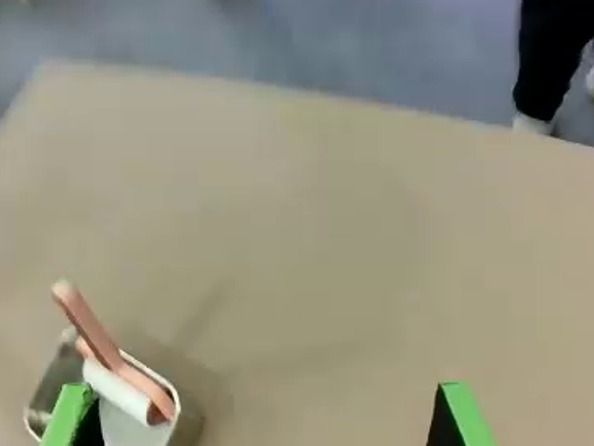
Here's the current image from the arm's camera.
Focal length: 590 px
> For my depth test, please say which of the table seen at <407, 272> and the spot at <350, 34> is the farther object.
The spot at <350, 34>.
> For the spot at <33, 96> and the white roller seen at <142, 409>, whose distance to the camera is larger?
The spot at <33, 96> lies farther out.
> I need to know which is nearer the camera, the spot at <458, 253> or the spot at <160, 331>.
The spot at <458, 253> sits closer.
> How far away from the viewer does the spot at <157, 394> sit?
Maybe 500 mm.
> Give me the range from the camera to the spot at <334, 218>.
Estimated at 577 mm.
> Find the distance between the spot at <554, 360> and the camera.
I'd estimate 430 mm.
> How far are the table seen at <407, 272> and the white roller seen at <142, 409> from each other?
About 273 mm, straight-line.
